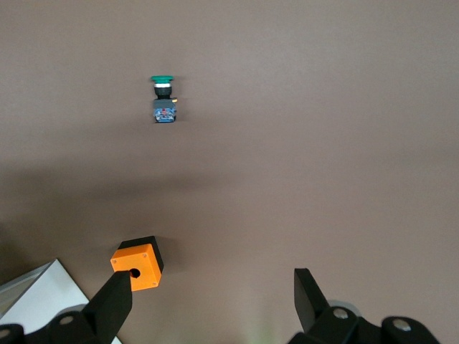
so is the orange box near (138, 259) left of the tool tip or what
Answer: yes
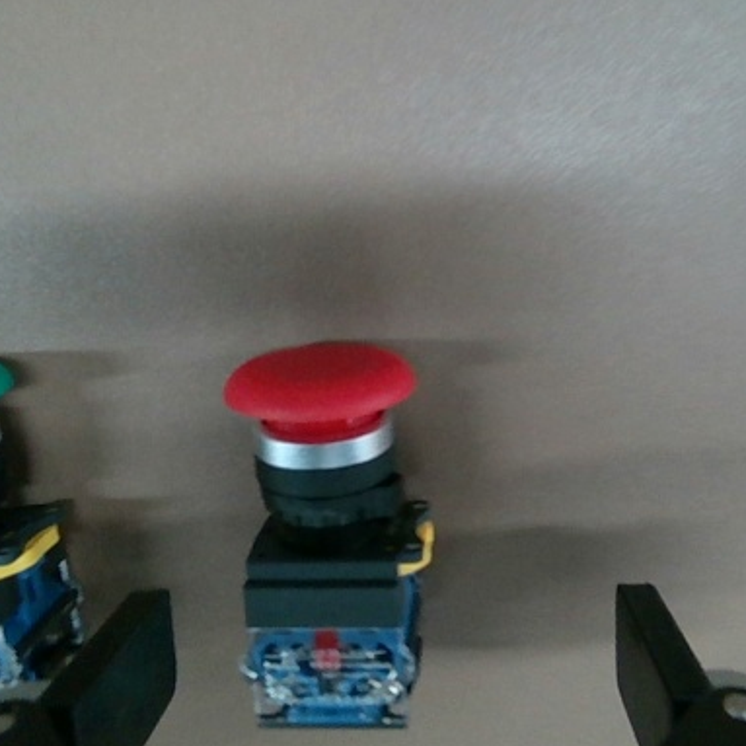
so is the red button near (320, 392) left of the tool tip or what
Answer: yes
